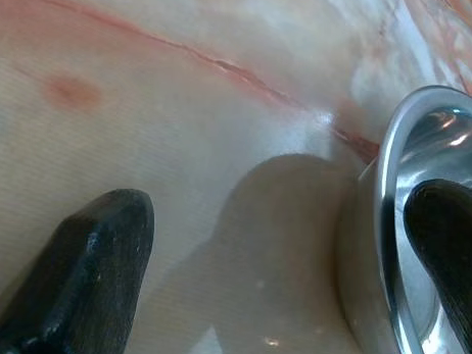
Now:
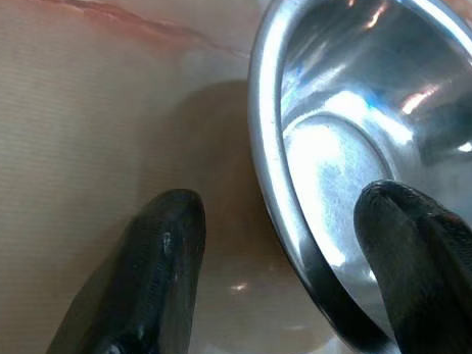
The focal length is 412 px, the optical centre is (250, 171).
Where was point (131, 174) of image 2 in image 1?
[244, 214]
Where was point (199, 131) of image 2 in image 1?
[297, 189]
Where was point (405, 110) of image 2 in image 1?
hidden
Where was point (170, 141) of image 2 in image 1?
[275, 192]
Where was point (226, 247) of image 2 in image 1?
[305, 294]
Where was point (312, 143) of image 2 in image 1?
hidden
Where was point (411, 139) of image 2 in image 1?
hidden
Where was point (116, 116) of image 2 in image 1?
[239, 163]
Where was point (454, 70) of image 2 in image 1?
out of view
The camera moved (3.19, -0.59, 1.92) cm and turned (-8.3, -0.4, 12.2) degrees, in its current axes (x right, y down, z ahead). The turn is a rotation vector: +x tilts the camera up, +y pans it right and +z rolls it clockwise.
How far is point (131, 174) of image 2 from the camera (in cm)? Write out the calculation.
In image 1: (244, 214)
Lens distortion: small
Corrected for the turn = (244, 214) rotated by (8.3, 0.4, -12.2) degrees = (250, 155)
Disparity in x = 250 - 131 = 119 px
Pixels from centre = 250 - 250 = 0 px
Depth = (focal length · move right - pixels from centre · move ahead) / disparity = (412 · 3.19 - 0 · 1.92) / 119 = (1314.28 - 0) / 119 = 1314.28 / 119 = 11.0 cm
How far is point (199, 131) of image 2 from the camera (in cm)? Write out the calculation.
In image 1: (297, 189)
Lens distortion: small
Corrected for the turn = (297, 189) rotated by (8.3, 0.4, -12.2) degrees = (297, 119)
Disparity in x = 297 - 199 = 98 px
Pixels from centre = 297 - 250 = 47 px
Depth = (focal length · move right - pixels from centre · move ahead) / disparity = (412 · 3.19 - 47 · 1.92) / 98 = (1314.28 - 90.24) / 98 = 1224.04 / 98 = 12.5 cm
